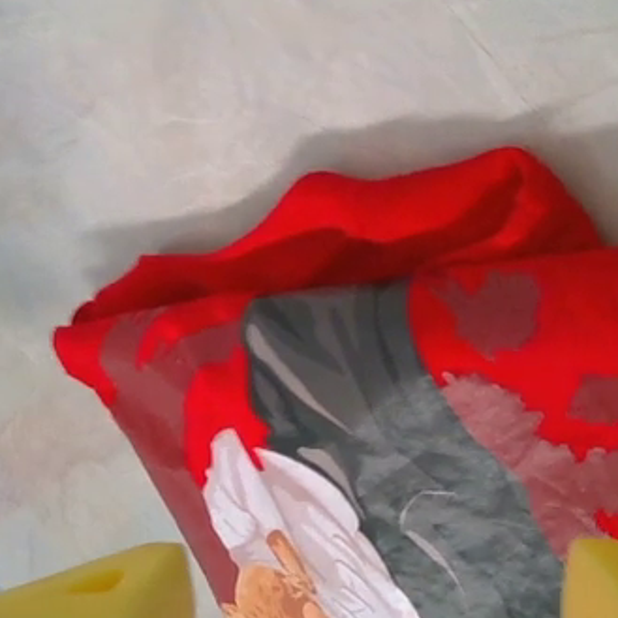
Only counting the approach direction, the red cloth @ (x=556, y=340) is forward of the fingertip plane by 0.06m.
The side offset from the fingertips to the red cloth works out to 0.04m to the right.
